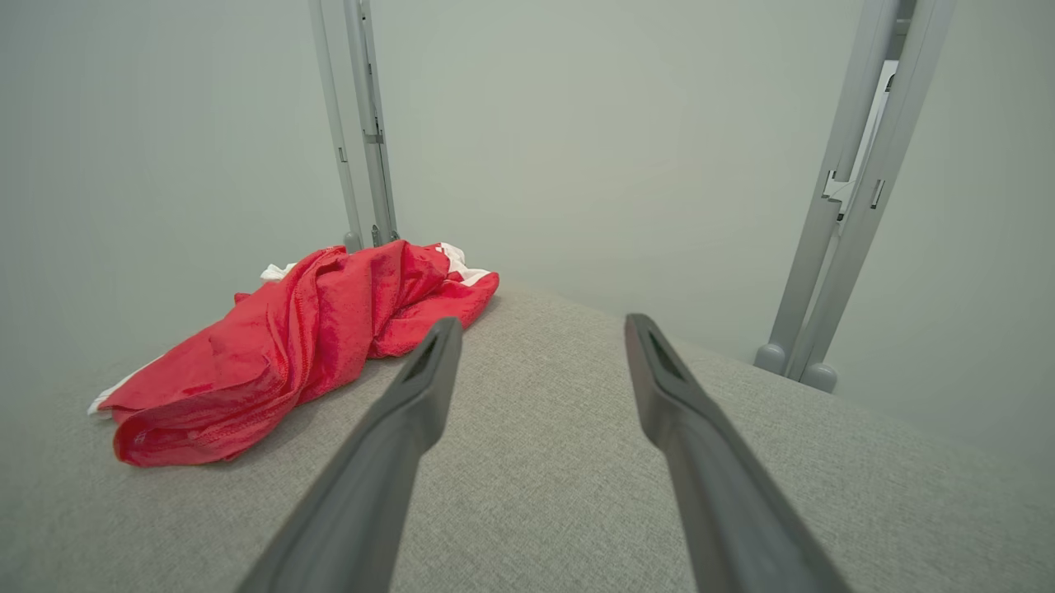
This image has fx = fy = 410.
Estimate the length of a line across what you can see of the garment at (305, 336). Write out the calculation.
True size ≈ 37.3 cm
Endpoints: (113, 445), (459, 250)
Apparent size = √((459 - 113)² + (445 - 250)²) = 397 px
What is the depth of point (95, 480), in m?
0.246
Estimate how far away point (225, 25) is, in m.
0.754
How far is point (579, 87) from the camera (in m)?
0.691
